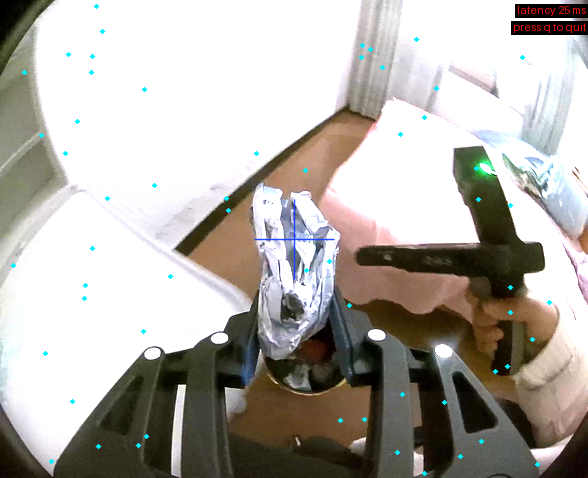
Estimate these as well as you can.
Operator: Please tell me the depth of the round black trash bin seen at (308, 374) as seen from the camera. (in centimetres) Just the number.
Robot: 60.1
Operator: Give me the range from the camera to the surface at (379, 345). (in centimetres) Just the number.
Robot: 7.5
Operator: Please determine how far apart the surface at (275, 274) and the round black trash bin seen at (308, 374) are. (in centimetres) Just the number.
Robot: 63.5
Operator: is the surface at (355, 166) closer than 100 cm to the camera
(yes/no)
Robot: yes
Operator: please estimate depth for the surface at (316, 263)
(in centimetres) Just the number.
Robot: 11.7
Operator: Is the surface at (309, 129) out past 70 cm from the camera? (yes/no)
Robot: yes
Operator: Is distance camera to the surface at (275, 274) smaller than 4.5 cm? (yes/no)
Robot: no
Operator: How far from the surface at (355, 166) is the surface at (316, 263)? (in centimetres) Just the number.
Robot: 67.4
